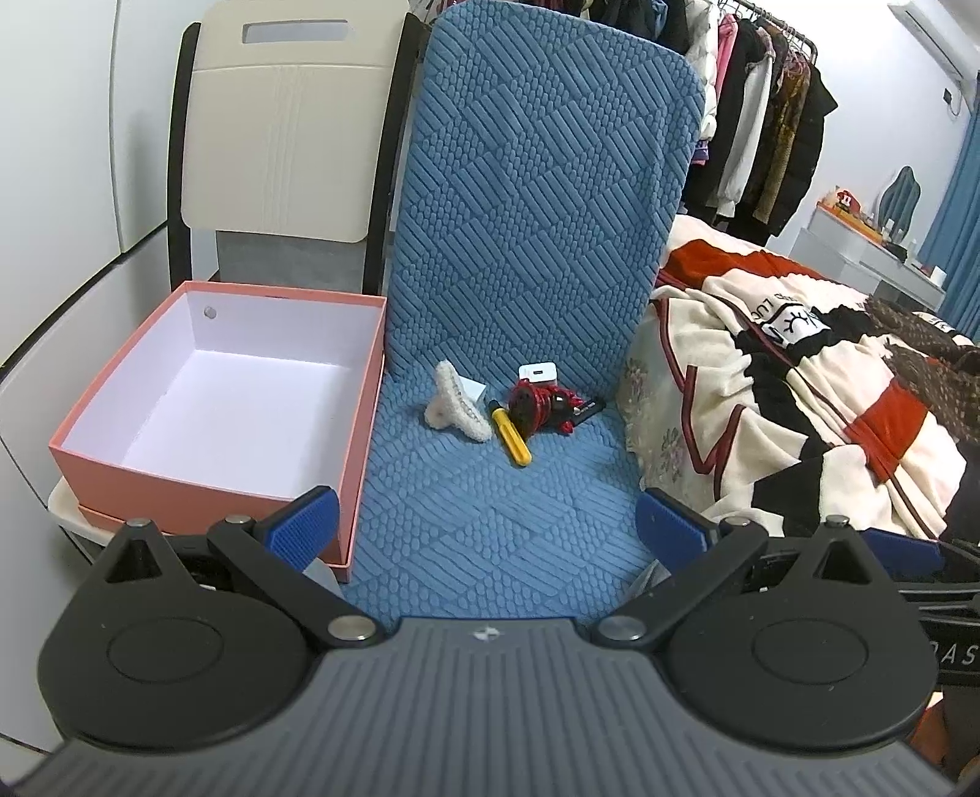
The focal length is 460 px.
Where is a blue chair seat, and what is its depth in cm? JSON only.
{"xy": [490, 509], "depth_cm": 51.0}
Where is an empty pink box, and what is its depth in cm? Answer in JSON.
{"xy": [215, 405], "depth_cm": 53.7}
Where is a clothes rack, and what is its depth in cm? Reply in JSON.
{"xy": [760, 92], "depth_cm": 124.3}
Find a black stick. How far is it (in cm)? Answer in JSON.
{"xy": [588, 409], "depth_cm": 68.6}
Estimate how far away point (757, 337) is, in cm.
55.7
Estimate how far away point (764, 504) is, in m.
0.381
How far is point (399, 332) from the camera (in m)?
0.626
